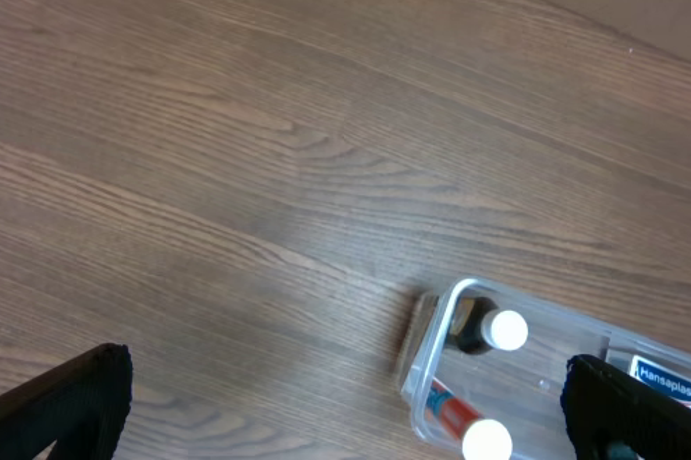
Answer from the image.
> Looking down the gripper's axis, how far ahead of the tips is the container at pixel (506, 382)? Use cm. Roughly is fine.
roughly 26 cm
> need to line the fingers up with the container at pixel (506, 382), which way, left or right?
right
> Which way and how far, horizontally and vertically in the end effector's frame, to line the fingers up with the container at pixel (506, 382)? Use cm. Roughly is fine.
16 cm to the right and 29 cm down
